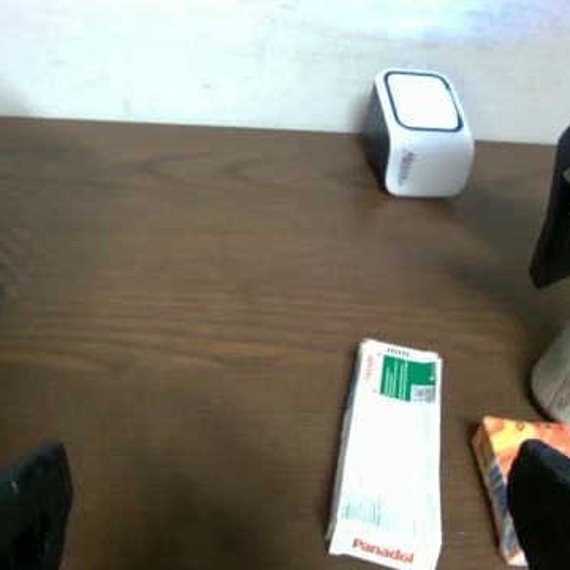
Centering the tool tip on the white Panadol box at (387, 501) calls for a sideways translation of 4.9 centimetres to the right.
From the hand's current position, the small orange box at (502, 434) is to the right.
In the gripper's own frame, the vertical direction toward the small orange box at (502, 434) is down.
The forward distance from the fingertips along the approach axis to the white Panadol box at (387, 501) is 11.2 centimetres.
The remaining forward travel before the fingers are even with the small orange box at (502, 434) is 15.0 centimetres.
